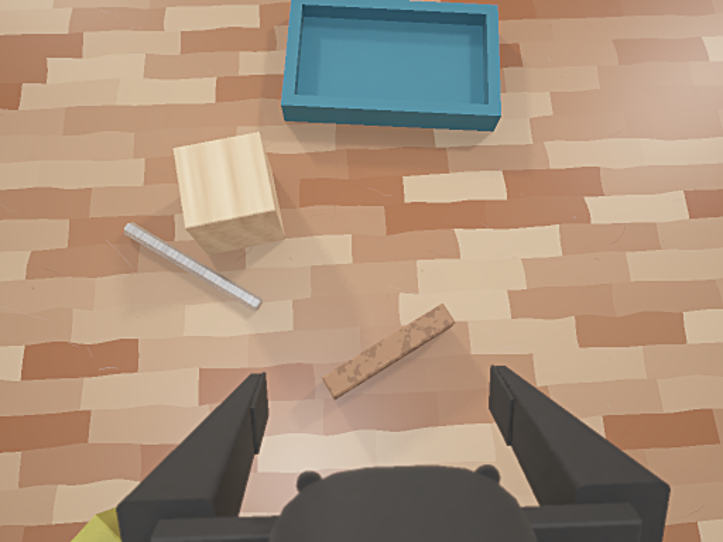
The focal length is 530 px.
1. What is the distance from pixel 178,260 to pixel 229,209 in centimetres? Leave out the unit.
4.2
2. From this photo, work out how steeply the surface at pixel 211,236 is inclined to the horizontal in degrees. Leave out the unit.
90
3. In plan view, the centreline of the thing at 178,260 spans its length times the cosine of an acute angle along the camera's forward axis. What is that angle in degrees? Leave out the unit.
64
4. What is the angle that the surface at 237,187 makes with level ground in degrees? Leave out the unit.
0
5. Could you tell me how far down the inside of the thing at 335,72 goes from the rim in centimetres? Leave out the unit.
0.8
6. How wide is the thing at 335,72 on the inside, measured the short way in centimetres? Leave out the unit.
5.0
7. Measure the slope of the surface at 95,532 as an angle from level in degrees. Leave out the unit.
0
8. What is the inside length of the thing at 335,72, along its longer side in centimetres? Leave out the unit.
8.9
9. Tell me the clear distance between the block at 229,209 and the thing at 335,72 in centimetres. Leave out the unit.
2.6
